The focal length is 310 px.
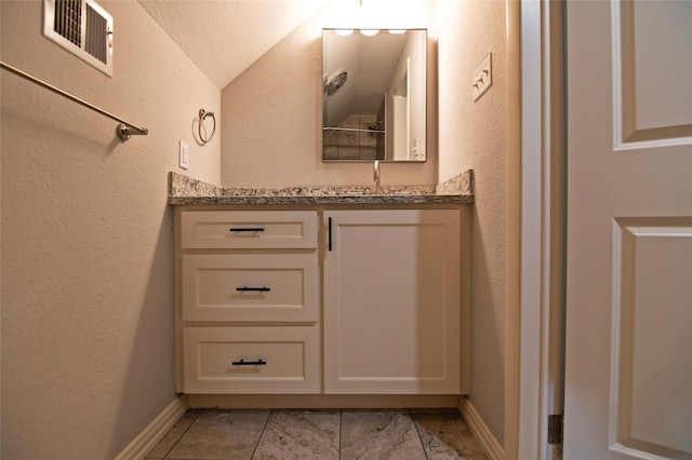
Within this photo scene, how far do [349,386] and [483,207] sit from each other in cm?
86

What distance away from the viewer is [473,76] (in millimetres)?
1197

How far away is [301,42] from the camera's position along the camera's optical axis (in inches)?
70.5

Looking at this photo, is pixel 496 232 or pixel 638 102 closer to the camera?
pixel 638 102

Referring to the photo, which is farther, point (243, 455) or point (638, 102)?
point (243, 455)

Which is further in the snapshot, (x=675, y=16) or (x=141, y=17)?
(x=141, y=17)

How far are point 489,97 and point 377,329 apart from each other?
936 mm

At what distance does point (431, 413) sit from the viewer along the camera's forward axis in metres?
1.30

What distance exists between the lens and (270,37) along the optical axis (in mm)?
1694

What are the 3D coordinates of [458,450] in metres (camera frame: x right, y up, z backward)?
(0.39, -0.76, -1.08)

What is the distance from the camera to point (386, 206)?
1.26 m

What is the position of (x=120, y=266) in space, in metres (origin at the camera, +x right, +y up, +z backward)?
(-0.70, -0.11, -0.97)

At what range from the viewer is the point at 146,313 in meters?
1.09

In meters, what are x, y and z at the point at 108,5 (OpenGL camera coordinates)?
(-0.69, 0.65, -0.91)

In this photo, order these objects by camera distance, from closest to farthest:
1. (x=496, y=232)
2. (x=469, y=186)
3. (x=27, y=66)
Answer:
(x=27, y=66)
(x=496, y=232)
(x=469, y=186)

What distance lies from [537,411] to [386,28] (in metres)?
1.90

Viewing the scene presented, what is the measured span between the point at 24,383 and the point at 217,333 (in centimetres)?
61

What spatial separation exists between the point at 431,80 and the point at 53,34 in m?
1.60

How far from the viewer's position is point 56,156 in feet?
2.48

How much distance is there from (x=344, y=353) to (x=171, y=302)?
721 millimetres

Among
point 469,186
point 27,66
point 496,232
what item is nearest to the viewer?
point 27,66

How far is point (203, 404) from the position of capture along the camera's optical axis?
1.32 metres

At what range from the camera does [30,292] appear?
0.70 metres
